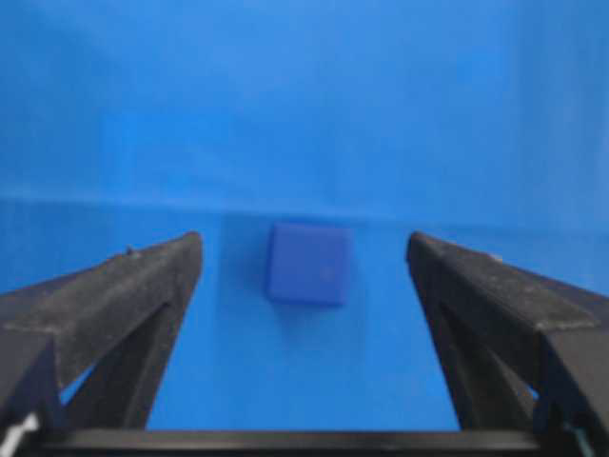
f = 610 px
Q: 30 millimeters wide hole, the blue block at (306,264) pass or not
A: No.
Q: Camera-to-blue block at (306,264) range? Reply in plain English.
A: The blue block at (306,264) appears at a camera distance of 289 millimeters.
